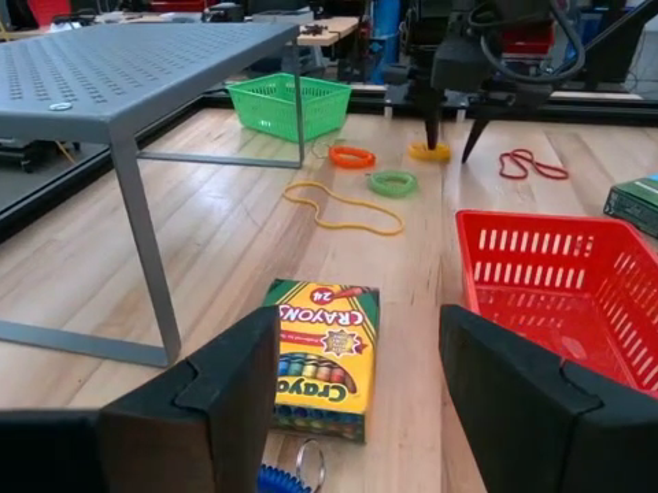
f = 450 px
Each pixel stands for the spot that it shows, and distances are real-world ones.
Between pixel column 255, row 210 and pixel column 28, row 163, the distance is 285.5 cm.
Along the viewing axis, pixel column 122, row 318 lies beyond pixel column 77, row 397 by 5.8 cm.
Measured point to point, pixel column 122, row 318 and pixel column 351, row 355 are 17.4 cm apart.
Of the two, pixel column 255, row 210 and pixel column 351, row 355, the one nearest the camera is pixel column 351, row 355.
Of pixel column 4, row 178 and pixel column 539, row 149, nearest the camera position is pixel column 539, row 149.
